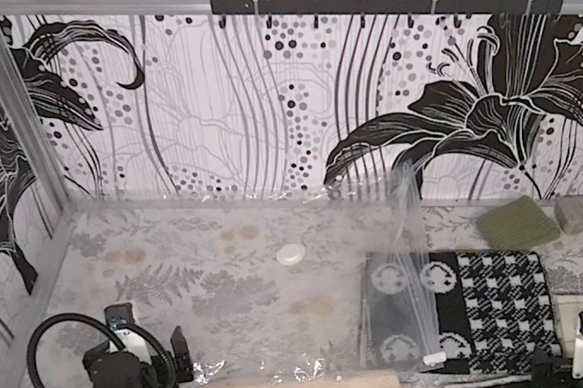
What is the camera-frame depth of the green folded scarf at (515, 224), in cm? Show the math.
Actual size: about 14.7 cm
Edge pixels: (477, 230), (553, 218)
Size in the image = sqrt((553 - 477)^2 + (230 - 218)^2) = 77 px
Focal length: about 630 px
Depth = focal length * actual size / size in the image = 630 * 14.7 / 77 = 120.3 cm
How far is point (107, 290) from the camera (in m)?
1.116
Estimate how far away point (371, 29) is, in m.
0.999
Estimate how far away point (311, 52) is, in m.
1.030
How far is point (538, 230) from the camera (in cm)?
113.1
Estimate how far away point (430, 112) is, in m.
1.126
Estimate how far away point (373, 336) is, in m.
0.999
